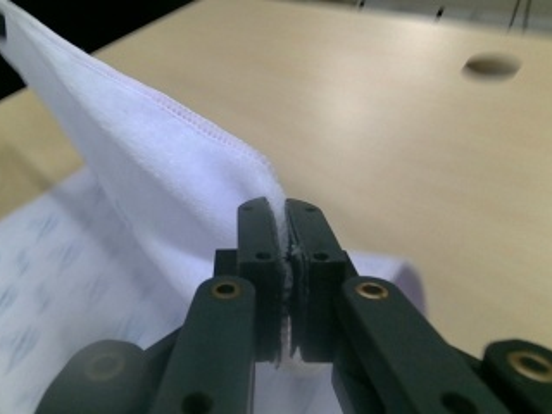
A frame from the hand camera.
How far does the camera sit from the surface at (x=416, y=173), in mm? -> 321 mm
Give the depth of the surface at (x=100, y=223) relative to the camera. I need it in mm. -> 326 mm
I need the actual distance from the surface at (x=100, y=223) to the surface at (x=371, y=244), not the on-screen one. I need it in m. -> 0.232 m
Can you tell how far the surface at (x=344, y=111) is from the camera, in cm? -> 39.4 cm
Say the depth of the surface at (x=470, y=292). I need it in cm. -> 24.5 cm
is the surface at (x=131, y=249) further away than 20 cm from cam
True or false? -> True
